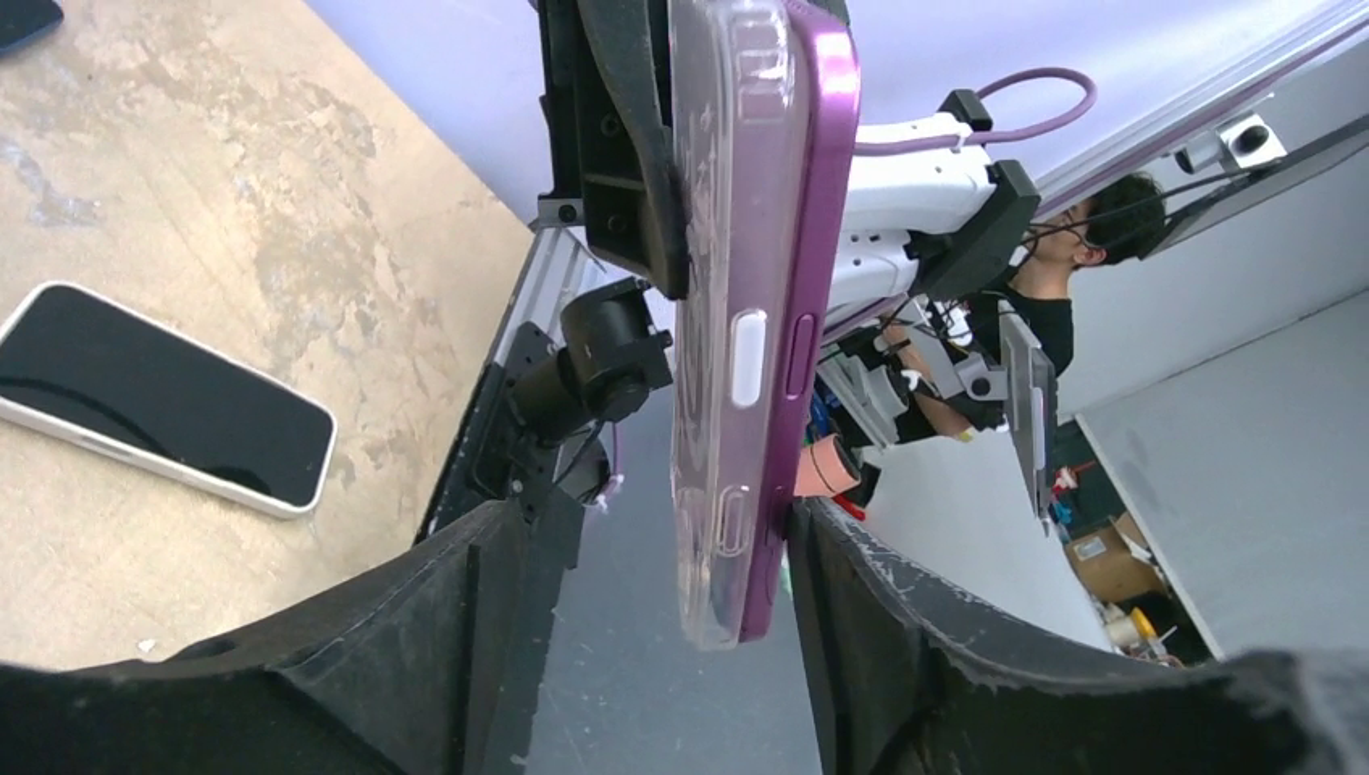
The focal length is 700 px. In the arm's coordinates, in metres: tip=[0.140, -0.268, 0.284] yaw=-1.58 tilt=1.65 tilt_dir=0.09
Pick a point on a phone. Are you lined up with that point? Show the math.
Phone: pixel (112, 383)
Going straight down, the gripper lands at: (658, 511)
Gap right in the image ≈ -0.097 m
Gap up in the image ≈ 0.154 m
Image right, in the arm's axes = (cos(yaw), sin(yaw)) = (cos(-1.58), sin(-1.58)) = (-0.009, -1.000)
Image up, in the arm's axes = (-sin(yaw), cos(yaw)) = (1.000, -0.009)
Move = gap right · image right + gap up · image up = -0.097 · (-0.009, -1.000) + 0.154 · (1.000, -0.009) = (0.155, 0.096) m
Target = tip + move = (0.140, -0.268) + (0.155, 0.096) = (0.295, -0.172) m
Distance to move = √(0.155² + 0.096²) = 0.182 m
Lined up (within 0.02 m)? 0.182 ≥ 0.02, so no
